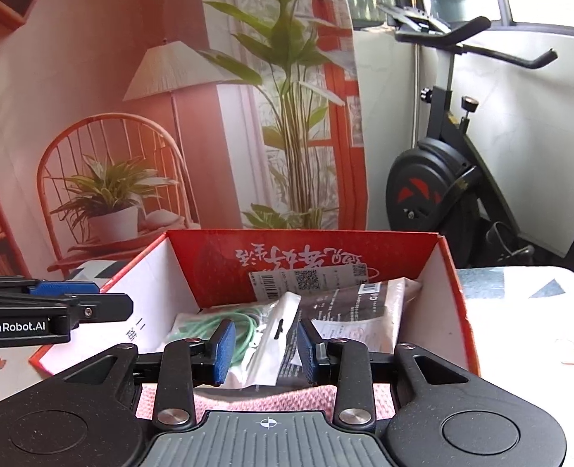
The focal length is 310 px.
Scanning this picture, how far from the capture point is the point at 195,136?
715mm

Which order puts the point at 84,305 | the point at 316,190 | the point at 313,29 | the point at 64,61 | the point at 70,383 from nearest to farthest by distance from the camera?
1. the point at 70,383
2. the point at 84,305
3. the point at 64,61
4. the point at 313,29
5. the point at 316,190

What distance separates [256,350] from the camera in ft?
0.797

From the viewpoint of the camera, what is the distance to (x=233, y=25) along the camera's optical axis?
626mm

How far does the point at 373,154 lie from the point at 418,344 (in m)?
1.131

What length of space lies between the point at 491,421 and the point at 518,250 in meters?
0.655

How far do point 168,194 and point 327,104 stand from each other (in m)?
0.485

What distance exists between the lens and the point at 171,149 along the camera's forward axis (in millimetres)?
708

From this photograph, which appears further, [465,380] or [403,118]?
[403,118]

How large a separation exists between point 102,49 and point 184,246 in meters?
0.587

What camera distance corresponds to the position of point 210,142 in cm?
73.2

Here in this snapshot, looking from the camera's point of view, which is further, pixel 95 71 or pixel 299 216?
pixel 299 216

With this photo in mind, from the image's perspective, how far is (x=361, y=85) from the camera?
112.6 cm

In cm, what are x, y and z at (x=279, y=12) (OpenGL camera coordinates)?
(-0.7, 56.8, -64.4)

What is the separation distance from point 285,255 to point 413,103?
1.216 m

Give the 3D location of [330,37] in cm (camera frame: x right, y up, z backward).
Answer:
(12.5, 53.0, -70.6)

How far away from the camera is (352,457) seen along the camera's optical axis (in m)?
0.044

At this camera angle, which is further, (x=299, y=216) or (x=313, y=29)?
(x=299, y=216)

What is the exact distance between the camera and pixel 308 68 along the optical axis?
0.727m

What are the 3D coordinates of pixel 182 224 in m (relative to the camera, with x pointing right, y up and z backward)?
(-0.280, 0.025, -0.794)

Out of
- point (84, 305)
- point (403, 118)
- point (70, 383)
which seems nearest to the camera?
point (70, 383)

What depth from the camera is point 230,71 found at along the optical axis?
0.674m

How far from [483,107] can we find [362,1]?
2.694 ft
